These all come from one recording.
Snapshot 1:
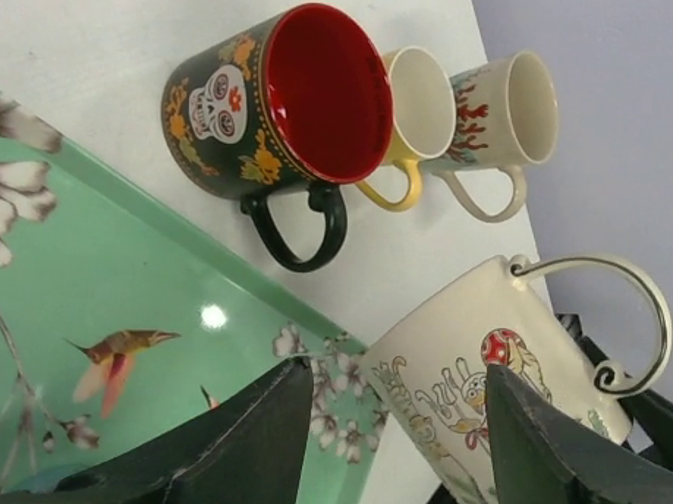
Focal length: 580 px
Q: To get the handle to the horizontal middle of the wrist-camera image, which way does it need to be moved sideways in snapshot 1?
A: Left.
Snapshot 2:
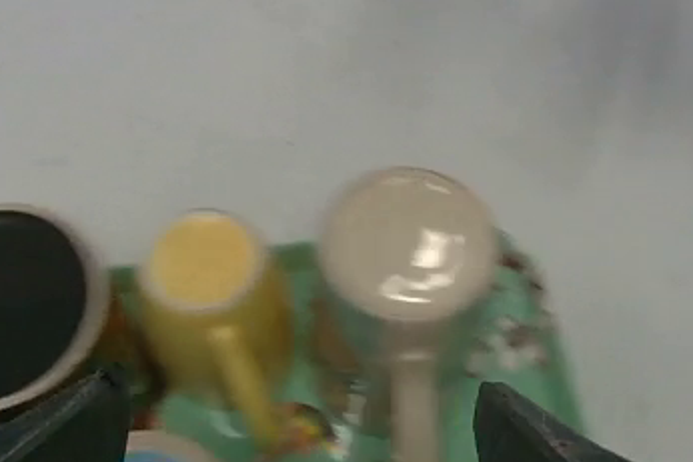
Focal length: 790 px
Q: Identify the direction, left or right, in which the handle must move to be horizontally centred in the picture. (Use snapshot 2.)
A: Right.
